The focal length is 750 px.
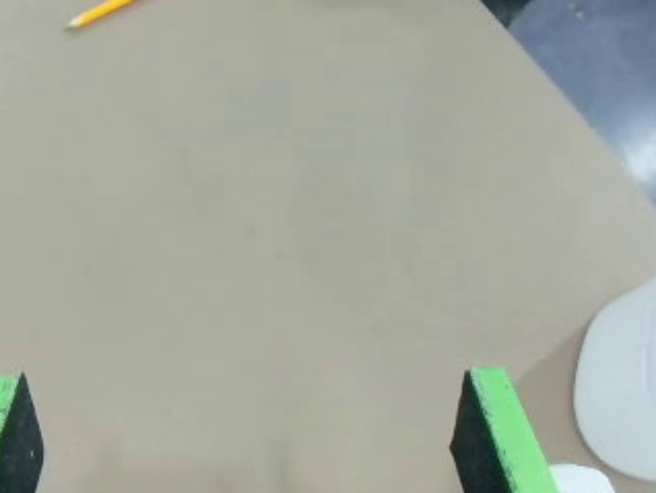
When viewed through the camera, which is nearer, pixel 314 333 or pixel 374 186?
pixel 314 333

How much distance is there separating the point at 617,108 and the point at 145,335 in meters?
1.612

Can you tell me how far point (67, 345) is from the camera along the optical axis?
43.8 centimetres

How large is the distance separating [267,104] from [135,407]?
23.0 cm

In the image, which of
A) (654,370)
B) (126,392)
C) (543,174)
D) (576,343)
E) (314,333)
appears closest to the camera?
(654,370)

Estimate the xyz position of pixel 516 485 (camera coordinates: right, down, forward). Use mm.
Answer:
(28, 36, 105)

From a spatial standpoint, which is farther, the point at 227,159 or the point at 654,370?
the point at 227,159

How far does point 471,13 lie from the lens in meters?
0.593

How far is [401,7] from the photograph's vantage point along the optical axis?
0.580 metres

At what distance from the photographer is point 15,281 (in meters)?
0.444

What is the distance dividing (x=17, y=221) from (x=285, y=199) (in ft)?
0.588

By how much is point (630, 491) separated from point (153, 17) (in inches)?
19.25

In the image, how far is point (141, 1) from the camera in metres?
0.533

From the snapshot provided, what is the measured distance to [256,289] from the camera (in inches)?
18.78

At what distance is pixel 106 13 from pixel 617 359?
17.04 inches

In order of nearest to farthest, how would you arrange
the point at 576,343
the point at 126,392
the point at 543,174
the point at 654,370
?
1. the point at 654,370
2. the point at 126,392
3. the point at 576,343
4. the point at 543,174

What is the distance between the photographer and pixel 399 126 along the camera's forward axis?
0.540 metres

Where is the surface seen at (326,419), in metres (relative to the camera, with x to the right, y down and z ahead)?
(0.000, 0.108, 0.458)

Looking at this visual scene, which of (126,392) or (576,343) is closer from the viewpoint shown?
(126,392)

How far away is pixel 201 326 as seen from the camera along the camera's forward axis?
0.461m

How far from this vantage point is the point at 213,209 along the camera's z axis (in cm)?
48.9

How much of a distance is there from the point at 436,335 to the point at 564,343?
0.097m

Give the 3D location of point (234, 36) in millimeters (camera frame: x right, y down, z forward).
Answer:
(-69, -156, 538)
